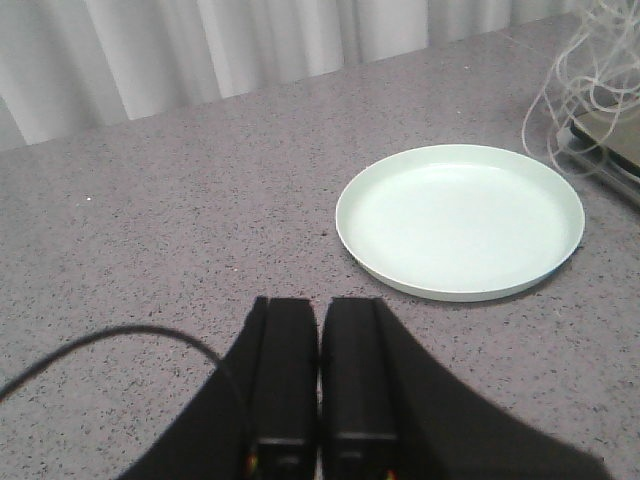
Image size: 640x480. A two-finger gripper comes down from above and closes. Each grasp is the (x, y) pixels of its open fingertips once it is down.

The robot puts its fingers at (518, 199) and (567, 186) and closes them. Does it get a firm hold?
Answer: Yes

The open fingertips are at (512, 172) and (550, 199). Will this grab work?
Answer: No

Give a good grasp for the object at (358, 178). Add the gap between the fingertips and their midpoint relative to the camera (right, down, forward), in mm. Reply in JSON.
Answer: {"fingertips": [[507, 253], [558, 316]], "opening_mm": 63, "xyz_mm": [143, 44, 337]}

